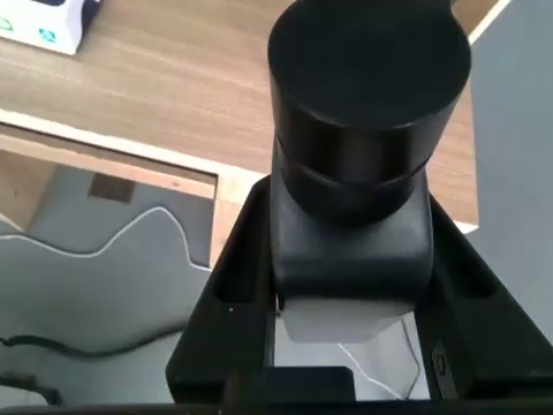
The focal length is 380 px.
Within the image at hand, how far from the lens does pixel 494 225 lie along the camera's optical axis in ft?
4.491

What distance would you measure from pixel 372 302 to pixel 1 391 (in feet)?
3.846

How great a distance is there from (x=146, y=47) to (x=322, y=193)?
0.494 metres

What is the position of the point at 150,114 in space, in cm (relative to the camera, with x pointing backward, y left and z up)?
(-45.9, 15.1, 11.1)

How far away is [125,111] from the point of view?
0.455m

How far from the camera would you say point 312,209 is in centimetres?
7.7

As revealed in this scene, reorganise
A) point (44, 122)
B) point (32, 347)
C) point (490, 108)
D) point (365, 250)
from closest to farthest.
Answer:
point (365, 250)
point (44, 122)
point (32, 347)
point (490, 108)

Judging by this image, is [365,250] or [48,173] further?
[48,173]

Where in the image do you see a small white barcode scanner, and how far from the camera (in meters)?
(35, 23), 0.424 meters

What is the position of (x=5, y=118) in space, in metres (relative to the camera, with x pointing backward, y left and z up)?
(-0.440, 0.304, 0.100)

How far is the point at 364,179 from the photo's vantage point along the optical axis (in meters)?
0.061

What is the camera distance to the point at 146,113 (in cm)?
45.9

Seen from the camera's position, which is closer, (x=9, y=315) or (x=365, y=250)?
(x=365, y=250)

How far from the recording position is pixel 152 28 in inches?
19.55

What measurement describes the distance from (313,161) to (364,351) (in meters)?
1.189

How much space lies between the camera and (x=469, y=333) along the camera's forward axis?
0.070m

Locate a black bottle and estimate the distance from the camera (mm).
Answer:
(368, 137), 52 mm

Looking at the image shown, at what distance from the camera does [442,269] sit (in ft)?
0.283

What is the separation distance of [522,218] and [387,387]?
85.5 cm
